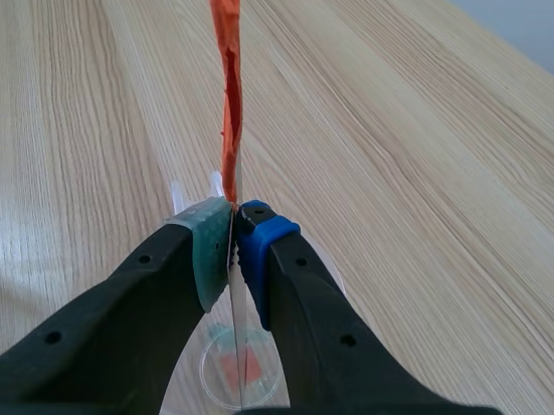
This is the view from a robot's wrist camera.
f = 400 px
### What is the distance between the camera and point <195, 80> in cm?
38.2

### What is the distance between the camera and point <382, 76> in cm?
39.6

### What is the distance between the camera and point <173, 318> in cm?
9.3

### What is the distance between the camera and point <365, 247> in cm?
28.2

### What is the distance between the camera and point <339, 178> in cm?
31.8

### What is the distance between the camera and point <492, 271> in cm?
27.4

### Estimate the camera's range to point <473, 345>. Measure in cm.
24.5

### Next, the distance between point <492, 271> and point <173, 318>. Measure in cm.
25.2

